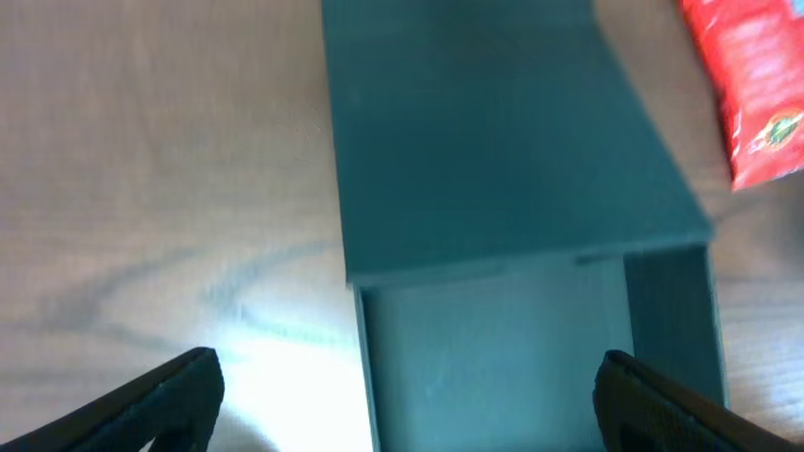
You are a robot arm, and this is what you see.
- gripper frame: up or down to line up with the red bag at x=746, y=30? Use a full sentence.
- To aim directly at the red bag at x=746, y=30, the end effector must shift, in its own frame, up.
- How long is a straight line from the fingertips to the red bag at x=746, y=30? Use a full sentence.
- The red bag at x=746, y=30 lies roughly 35.0 centimetres from the fingertips.
